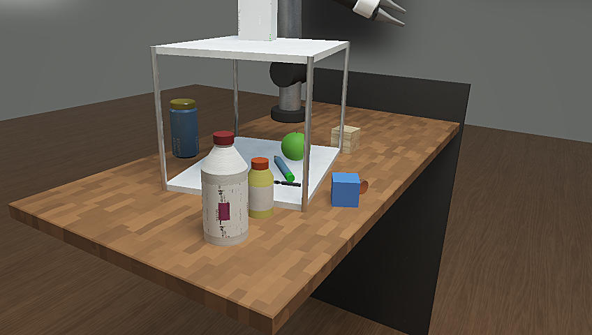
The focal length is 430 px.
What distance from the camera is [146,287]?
1.986 meters

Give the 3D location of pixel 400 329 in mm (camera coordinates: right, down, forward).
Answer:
(425, 658, 1766)

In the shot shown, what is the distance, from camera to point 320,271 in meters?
0.607

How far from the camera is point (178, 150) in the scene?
0.998m

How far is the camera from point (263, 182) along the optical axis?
71.6 cm

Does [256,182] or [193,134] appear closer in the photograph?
[256,182]

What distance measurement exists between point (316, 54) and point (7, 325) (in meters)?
1.764

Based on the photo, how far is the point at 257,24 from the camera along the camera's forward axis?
0.918 m

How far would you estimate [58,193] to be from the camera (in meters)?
0.808

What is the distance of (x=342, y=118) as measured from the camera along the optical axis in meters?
1.050

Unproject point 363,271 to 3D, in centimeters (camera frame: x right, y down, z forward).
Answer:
(27.6, 42.7, 177.7)

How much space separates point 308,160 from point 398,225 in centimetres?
100.1

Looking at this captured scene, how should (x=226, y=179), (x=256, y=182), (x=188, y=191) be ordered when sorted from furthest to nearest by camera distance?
1. (x=188, y=191)
2. (x=256, y=182)
3. (x=226, y=179)

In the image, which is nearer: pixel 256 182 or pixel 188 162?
pixel 256 182

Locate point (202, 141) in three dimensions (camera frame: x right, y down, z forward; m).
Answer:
(-0.247, -0.069, 1.141)

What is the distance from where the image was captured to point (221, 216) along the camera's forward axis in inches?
24.93

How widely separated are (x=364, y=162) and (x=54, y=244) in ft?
6.510

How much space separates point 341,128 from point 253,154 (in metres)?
0.223

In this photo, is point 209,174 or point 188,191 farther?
point 188,191

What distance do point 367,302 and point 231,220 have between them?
1328 mm

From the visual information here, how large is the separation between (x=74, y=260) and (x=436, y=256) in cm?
173.4

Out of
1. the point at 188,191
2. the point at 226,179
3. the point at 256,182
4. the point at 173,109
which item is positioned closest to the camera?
the point at 226,179

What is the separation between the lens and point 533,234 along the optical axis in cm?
258.6
